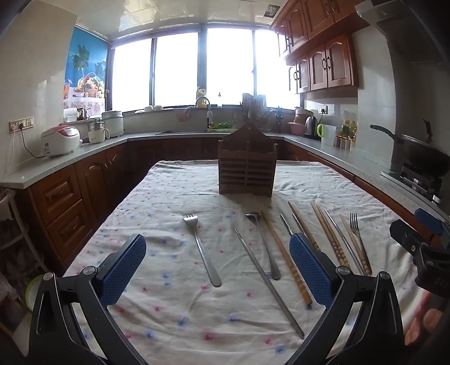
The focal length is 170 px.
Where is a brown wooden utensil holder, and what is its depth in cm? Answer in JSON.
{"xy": [247, 154], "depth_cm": 40.8}
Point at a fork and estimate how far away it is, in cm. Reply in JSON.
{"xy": [191, 219], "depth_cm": 32.0}
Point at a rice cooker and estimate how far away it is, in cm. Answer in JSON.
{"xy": [113, 119], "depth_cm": 152.1}
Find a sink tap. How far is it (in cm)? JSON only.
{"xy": [210, 113], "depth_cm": 172.3}
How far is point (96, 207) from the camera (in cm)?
100.5
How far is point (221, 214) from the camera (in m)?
0.36
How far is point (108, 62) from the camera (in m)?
1.62
